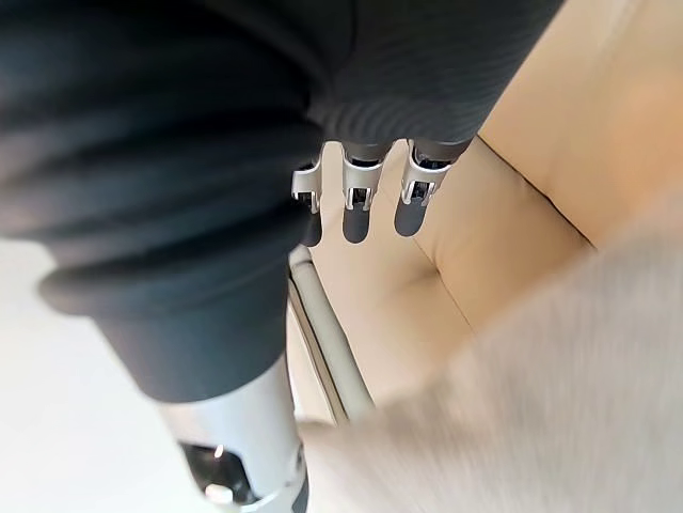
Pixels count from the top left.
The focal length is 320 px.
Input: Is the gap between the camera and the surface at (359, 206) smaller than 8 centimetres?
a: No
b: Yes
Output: a: No
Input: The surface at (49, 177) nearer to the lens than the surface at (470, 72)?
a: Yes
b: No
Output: a: Yes
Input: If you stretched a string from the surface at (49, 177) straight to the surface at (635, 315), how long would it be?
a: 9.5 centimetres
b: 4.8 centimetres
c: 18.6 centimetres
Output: c: 18.6 centimetres
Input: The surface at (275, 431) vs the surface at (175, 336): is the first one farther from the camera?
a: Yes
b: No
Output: a: Yes
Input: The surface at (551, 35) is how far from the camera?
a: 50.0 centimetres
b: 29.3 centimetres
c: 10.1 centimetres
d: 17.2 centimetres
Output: b: 29.3 centimetres
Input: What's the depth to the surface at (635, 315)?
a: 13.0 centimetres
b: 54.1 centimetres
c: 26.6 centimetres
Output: a: 13.0 centimetres
